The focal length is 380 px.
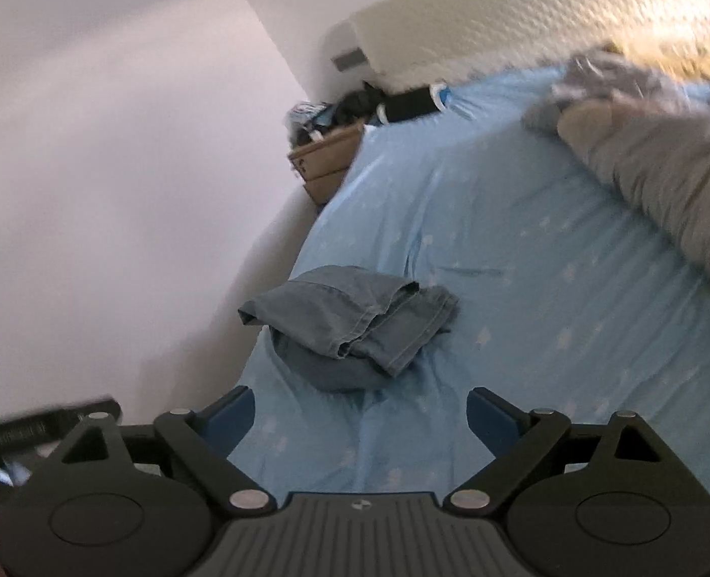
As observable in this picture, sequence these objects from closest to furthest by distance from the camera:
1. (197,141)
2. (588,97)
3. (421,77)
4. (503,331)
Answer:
(503,331)
(588,97)
(197,141)
(421,77)

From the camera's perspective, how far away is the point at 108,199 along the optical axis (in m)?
0.935

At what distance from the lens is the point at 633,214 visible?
56.8cm

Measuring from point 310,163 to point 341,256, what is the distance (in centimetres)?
95.0

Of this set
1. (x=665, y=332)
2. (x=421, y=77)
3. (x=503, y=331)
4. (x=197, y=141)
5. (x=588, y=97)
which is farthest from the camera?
(x=421, y=77)

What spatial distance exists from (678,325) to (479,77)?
1.435 meters

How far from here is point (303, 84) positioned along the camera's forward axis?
1838 millimetres

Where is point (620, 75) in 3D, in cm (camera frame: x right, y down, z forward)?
(78.6, -64.9, 76.9)

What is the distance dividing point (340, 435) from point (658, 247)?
0.647 metres

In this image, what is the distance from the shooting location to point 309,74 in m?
1.788

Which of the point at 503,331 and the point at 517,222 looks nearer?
the point at 503,331

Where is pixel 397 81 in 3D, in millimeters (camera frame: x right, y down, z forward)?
(195, -985, 1579)

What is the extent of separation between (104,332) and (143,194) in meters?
0.453

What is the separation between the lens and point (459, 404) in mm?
517

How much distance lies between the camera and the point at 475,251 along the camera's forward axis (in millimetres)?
728

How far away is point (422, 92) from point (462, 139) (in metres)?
0.430

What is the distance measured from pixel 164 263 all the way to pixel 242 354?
0.467m

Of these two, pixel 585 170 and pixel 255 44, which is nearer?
pixel 585 170

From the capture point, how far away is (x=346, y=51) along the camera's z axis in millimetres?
1632

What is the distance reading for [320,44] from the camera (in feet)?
5.351

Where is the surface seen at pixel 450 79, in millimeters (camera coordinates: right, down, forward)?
(426, -960, 1483)

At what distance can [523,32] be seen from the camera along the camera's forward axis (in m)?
1.180

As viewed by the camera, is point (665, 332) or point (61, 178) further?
point (61, 178)
